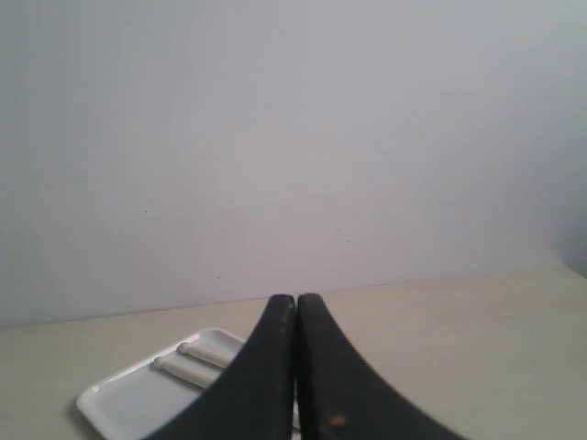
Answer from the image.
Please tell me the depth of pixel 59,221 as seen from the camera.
Roughly 648 mm.
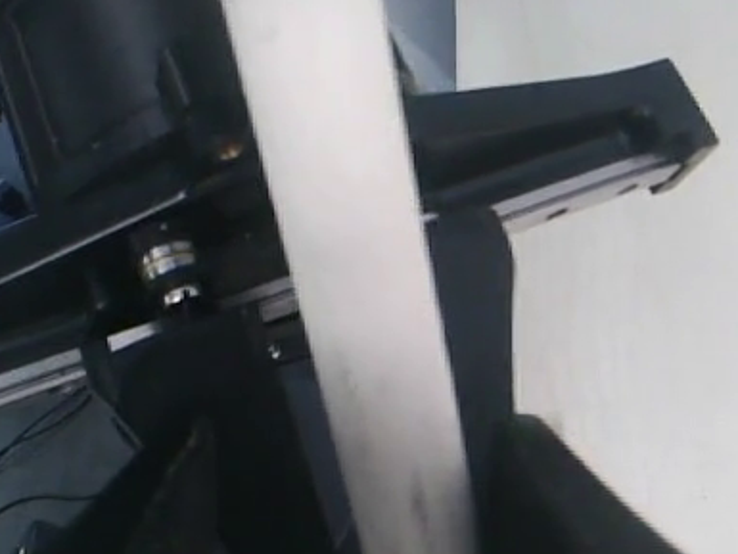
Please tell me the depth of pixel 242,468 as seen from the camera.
Roughly 118 mm.
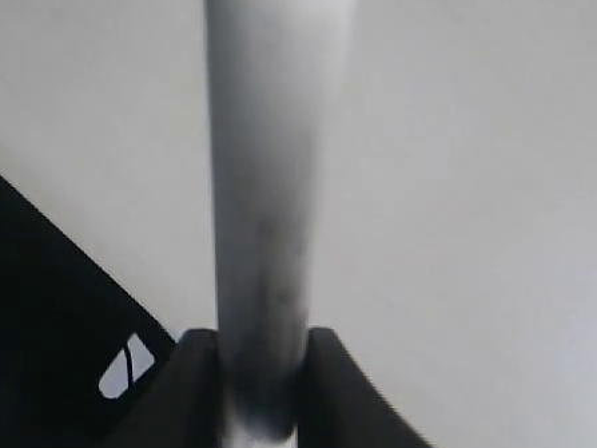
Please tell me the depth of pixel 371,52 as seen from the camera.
Roughly 212 mm.
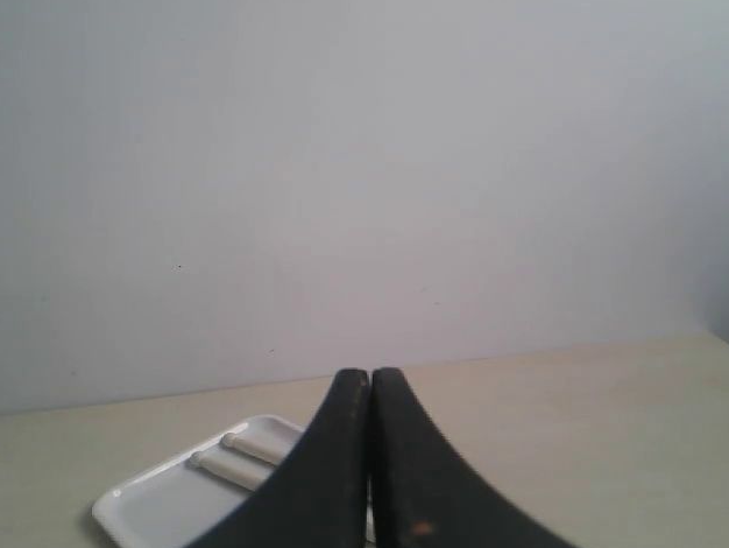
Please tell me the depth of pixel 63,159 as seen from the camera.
Roughly 605 mm.
